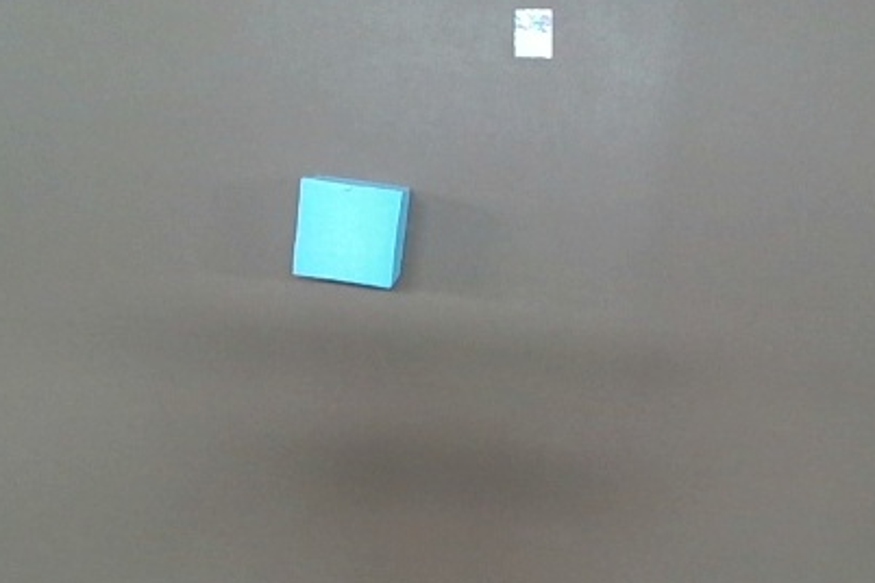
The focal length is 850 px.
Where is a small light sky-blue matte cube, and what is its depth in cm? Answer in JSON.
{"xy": [353, 220], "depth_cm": 51.5}
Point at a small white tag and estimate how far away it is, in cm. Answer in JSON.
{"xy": [532, 22], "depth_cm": 53.6}
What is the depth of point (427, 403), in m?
0.589
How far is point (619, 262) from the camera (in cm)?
56.8
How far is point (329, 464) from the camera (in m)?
0.598
